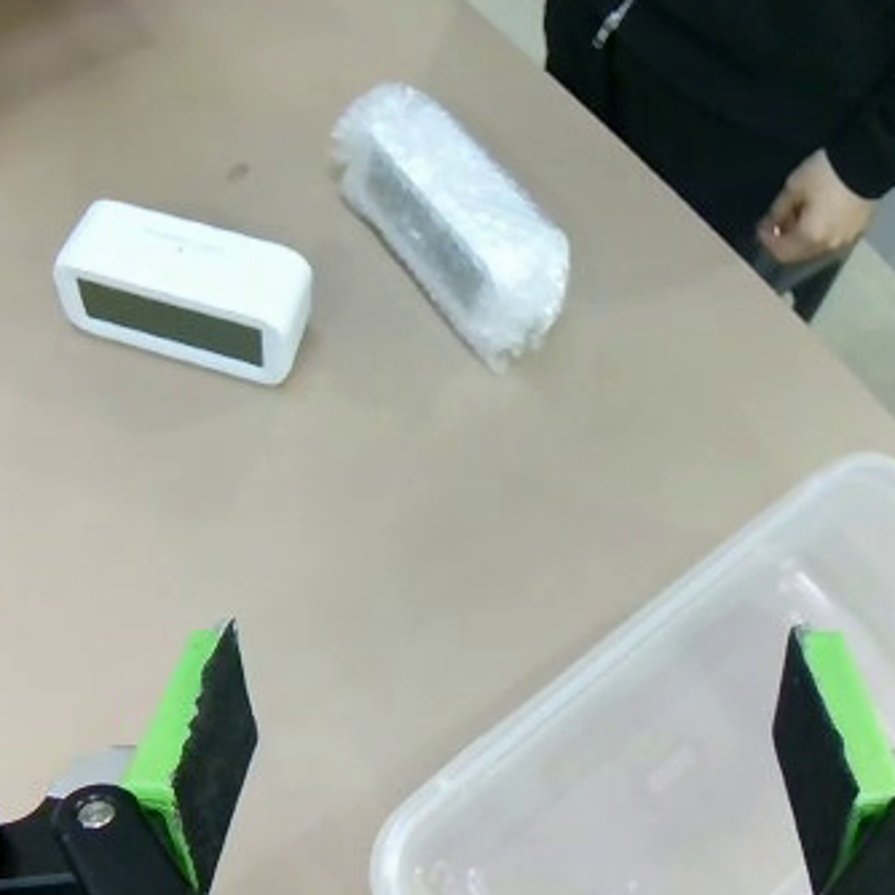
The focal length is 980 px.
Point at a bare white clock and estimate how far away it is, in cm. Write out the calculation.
Pixel: (183, 290)
Opposite edges: (59, 254), (307, 325)
Apparent size = √((307 − 59)² + (325 − 254)²) = 258 px
Real size ≈ 14.0 cm
Depth = focal length × real size / apparent size = 980 × 14.0 / 258 = 53.2 cm
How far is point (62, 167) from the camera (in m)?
0.601
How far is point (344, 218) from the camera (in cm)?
60.9
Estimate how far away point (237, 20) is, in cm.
68.6
